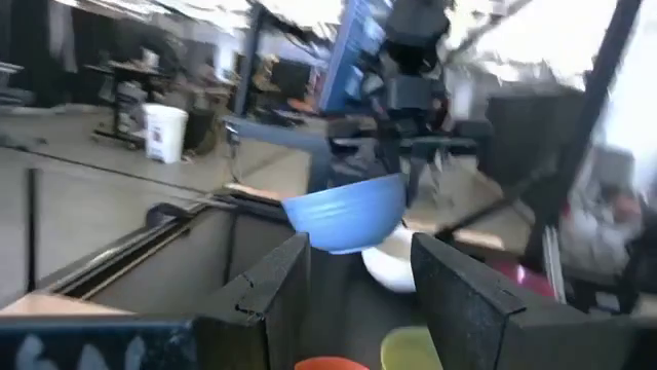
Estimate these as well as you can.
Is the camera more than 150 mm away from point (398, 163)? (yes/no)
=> Yes
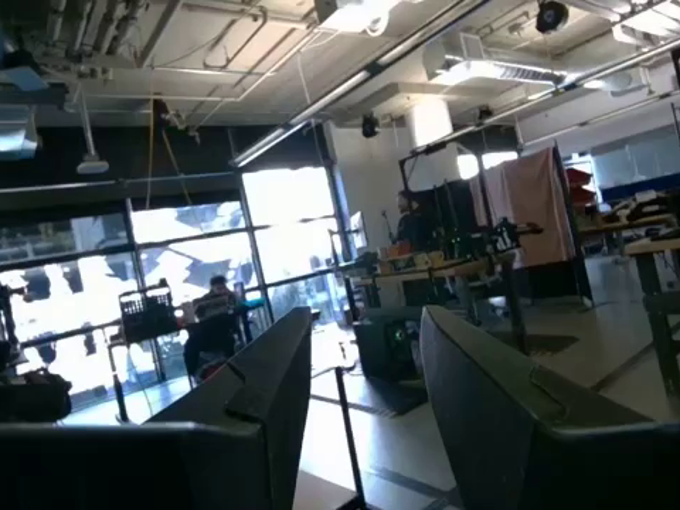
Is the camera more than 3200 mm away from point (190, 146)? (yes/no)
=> Yes
